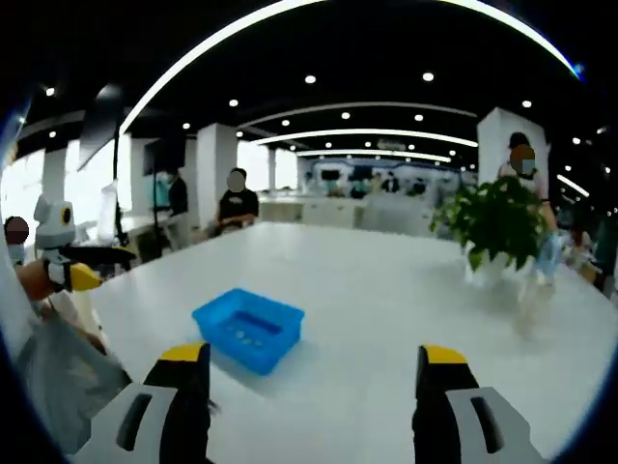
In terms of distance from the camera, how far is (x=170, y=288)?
47.0 cm

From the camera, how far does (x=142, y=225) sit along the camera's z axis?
1589mm

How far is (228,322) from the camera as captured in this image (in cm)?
36.2

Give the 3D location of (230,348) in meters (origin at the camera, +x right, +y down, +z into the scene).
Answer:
(-0.129, 0.160, 0.276)

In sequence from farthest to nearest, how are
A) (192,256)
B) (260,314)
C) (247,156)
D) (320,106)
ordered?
(247,156)
(320,106)
(192,256)
(260,314)

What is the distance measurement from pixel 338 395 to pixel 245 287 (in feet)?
1.215

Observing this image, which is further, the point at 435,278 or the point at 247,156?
the point at 247,156

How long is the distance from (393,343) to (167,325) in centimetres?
44.5

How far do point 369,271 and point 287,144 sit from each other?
17.484 ft

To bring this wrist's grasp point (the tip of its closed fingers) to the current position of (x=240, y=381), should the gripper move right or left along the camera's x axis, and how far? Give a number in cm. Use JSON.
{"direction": "left", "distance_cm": 10.6}

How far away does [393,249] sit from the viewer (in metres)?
0.806

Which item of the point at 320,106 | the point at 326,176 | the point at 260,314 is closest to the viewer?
the point at 260,314

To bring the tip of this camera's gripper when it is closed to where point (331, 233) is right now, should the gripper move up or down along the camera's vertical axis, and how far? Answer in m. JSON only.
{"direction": "up", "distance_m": 0.133}

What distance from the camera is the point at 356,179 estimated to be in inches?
195.54

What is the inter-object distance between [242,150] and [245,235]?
4278 mm

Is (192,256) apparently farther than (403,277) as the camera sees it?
Yes

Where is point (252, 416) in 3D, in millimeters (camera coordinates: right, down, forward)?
(-74, 209, 181)

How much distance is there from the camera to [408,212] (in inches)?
62.28

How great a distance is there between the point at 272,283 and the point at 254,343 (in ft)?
0.764

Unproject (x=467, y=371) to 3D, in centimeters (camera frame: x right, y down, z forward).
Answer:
(7.3, 5.8, 6.1)

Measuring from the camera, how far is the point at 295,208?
320.5cm

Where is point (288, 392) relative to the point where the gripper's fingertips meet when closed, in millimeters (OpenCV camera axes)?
(-36, 134, 98)

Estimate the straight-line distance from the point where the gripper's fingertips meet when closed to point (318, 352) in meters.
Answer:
0.208

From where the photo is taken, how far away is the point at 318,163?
5179 millimetres

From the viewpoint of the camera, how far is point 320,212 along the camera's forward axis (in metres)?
2.821

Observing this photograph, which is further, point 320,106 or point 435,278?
point 320,106

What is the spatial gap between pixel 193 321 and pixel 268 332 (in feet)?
0.551
